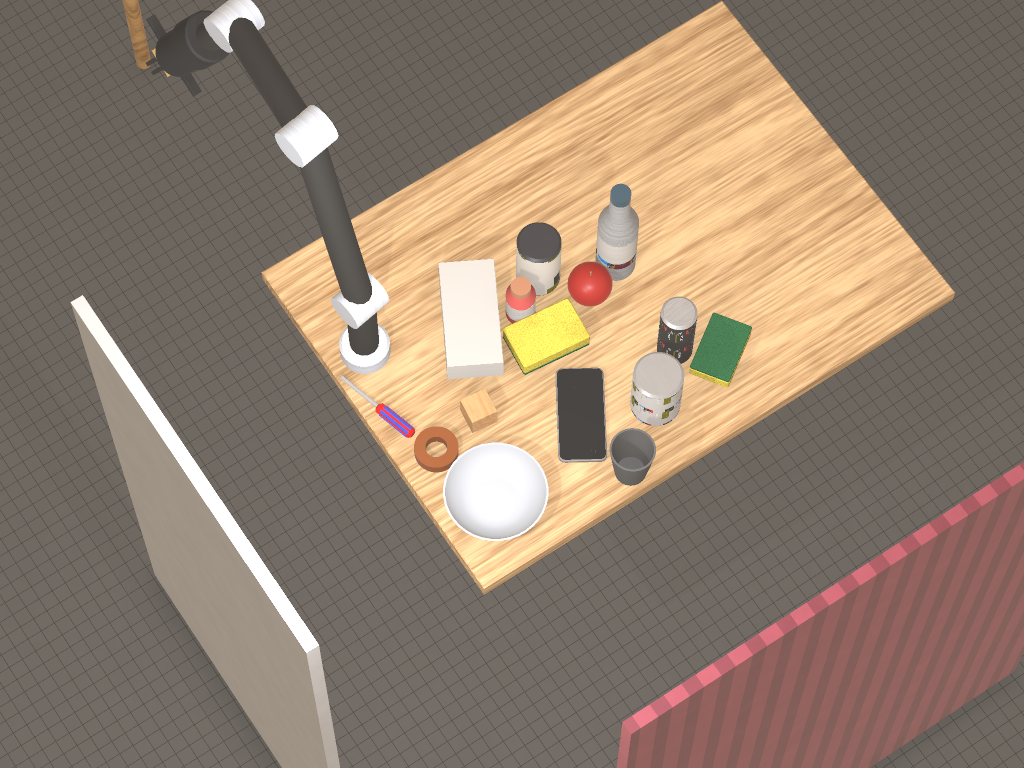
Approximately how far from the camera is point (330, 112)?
5.707 metres

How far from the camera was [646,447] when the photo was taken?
14.428ft

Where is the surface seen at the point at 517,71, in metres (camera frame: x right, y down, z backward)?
(0.010, -0.588, -5.743)

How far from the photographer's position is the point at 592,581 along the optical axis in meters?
5.342

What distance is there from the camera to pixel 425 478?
4.433 metres

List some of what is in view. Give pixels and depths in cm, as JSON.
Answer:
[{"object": "screwdriver", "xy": [385, 412], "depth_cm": 445.5}, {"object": "bottle", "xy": [618, 234], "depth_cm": 442.4}]

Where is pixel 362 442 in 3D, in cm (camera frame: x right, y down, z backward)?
(-26.7, 10.4, -544.4)

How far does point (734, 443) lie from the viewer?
5446mm

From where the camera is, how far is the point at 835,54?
5.759 meters

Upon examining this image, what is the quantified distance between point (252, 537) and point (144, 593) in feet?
0.697

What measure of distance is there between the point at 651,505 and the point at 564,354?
94.9 cm

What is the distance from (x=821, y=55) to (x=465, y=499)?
1688 millimetres

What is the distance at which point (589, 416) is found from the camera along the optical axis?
14.644 feet

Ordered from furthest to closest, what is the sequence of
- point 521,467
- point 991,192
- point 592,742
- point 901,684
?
1. point 991,192
2. point 592,742
3. point 901,684
4. point 521,467

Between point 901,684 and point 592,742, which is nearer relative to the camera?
point 901,684

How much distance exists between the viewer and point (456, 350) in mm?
4461

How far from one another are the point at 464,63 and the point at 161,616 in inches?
47.87

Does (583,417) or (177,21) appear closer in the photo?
(583,417)
